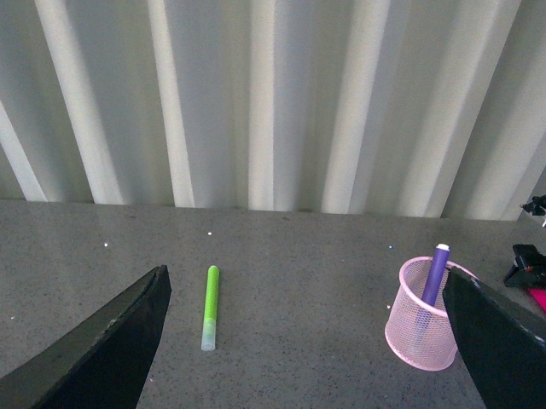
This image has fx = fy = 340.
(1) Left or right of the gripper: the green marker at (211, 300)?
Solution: left
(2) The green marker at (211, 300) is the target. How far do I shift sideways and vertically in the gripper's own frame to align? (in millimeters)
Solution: left 90 millimeters, down 258 millimeters
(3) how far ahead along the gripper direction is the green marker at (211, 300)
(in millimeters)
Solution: 251 millimeters
